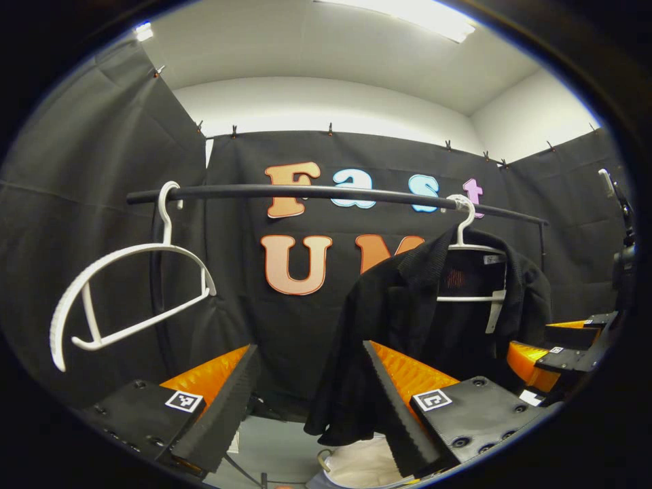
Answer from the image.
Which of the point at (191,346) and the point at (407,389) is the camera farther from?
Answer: The point at (191,346)
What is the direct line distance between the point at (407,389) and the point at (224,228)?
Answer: ~97.0 cm
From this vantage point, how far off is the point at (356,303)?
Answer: ~36.3 cm
